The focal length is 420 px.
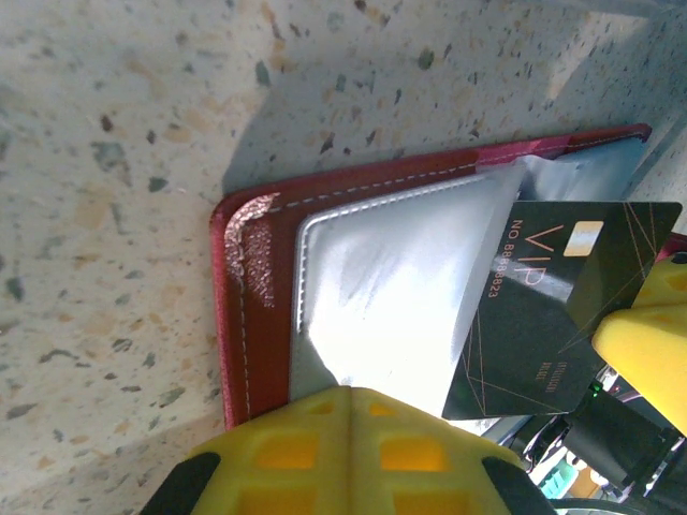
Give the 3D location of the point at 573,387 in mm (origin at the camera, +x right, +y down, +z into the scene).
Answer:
(81, 46, 146)

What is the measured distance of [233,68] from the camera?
0.050m

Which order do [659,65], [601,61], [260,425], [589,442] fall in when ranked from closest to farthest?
[260,425], [601,61], [659,65], [589,442]

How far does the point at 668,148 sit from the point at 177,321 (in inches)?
9.09

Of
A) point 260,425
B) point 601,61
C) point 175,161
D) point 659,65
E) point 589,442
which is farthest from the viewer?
point 589,442

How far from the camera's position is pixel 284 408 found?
7.8 centimetres

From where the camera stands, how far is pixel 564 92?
0.105m

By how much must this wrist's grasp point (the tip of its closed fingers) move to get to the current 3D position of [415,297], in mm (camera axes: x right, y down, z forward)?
(15, -25, -1)

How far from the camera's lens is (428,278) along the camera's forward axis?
0.092 m

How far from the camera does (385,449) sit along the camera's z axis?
69mm

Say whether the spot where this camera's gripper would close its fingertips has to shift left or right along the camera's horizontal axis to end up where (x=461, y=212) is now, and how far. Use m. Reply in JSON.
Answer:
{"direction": "right", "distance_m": 0.023}

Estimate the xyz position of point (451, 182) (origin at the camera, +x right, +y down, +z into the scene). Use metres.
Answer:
(0.021, -0.014, 0.082)

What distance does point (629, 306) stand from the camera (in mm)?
130

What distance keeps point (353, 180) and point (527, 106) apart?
56 mm

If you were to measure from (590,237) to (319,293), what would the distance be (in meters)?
0.081

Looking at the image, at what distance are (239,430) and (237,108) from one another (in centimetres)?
5.1

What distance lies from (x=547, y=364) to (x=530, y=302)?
30mm

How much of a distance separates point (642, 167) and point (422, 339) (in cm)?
15.0

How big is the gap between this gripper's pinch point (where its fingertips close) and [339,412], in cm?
1.8

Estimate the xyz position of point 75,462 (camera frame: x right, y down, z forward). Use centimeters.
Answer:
(-4.1, 3.1, 6.3)

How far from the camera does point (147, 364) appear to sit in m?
0.063

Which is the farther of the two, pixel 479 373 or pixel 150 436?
pixel 479 373

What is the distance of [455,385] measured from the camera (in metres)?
0.128

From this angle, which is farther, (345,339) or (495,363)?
(495,363)

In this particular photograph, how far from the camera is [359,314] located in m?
0.081

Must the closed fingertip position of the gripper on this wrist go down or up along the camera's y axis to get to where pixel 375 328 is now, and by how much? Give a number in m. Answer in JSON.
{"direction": "up", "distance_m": 0.019}

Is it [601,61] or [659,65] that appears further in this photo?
[659,65]
